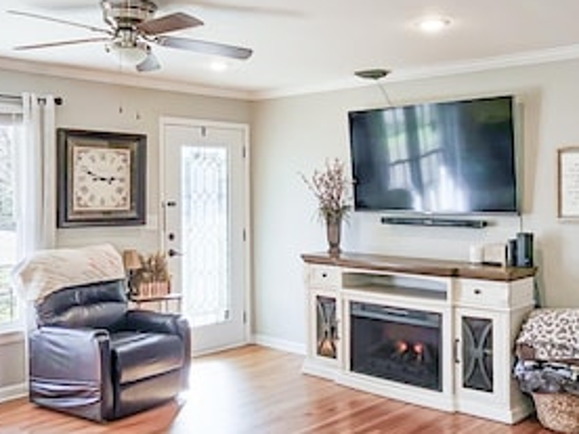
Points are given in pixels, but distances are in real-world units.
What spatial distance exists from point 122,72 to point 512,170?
9.71ft

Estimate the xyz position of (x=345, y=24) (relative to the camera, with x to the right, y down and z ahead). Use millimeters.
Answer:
(301, -1042, 3805)

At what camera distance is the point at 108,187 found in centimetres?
546

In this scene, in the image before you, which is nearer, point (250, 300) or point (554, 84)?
point (554, 84)

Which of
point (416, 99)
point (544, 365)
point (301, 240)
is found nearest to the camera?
point (544, 365)

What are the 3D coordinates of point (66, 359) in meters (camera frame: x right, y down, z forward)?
(-1.41, 0.90, 4.55)

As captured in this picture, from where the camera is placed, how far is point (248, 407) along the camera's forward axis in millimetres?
4688

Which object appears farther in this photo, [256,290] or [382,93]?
[256,290]

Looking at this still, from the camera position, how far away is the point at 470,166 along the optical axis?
4.84m

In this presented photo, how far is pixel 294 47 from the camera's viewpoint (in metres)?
4.40

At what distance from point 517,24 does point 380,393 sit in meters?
2.62

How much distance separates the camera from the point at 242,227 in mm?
6480

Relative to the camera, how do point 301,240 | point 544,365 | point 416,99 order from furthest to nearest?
point 301,240, point 416,99, point 544,365

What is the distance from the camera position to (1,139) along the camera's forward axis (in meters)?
4.93

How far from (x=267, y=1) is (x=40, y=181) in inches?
96.8

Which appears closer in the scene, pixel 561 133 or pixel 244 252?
pixel 561 133

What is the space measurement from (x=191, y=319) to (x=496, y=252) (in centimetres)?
271

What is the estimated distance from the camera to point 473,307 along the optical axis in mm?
4500

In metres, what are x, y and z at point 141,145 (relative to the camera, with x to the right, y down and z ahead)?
(-1.17, -0.57, 5.67)

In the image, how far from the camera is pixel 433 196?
508 cm

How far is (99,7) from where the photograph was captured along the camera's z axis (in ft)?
11.3

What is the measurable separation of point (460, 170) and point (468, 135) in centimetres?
26

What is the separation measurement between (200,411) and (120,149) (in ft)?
6.99
